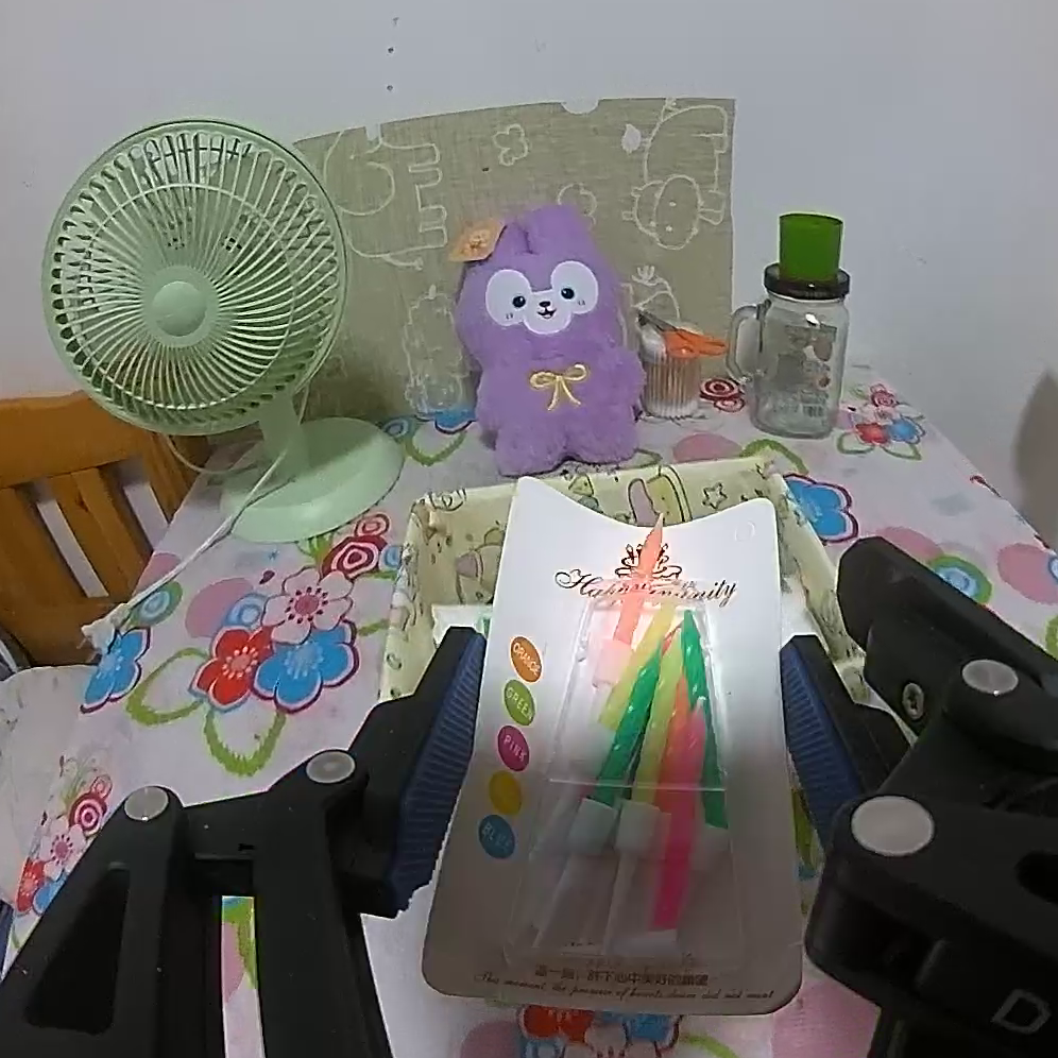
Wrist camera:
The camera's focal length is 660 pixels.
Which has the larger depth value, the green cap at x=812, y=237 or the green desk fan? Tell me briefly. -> The green cap is farther.
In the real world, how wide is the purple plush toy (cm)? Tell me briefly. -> Around 12.4 cm across.
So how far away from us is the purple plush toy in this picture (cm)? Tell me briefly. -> Roughly 50.7 cm.
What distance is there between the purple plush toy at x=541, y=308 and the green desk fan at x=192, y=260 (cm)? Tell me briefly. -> Estimated: 27.3 cm.
